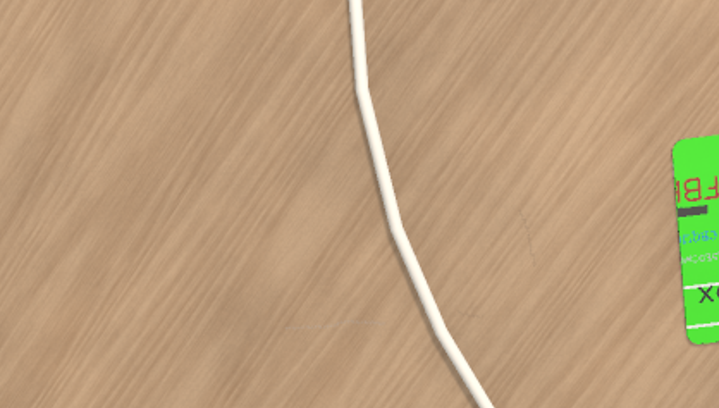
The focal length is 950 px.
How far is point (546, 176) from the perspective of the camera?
0.248 m

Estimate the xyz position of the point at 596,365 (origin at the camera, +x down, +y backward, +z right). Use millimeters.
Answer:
(43, -252, 63)

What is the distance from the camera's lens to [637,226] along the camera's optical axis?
249 millimetres

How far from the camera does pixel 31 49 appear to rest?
246 mm

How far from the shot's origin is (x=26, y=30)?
0.245m

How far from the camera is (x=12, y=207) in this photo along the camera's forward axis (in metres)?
0.249

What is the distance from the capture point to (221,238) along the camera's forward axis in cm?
25.0

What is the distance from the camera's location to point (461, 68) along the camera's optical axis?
0.246 m

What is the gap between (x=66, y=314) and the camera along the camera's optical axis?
0.824 feet

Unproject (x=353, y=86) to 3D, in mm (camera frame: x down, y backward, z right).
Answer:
(-30, -246, -2)

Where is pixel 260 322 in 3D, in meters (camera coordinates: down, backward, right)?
(0.032, -0.251, -0.026)

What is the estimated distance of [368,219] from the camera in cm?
24.9
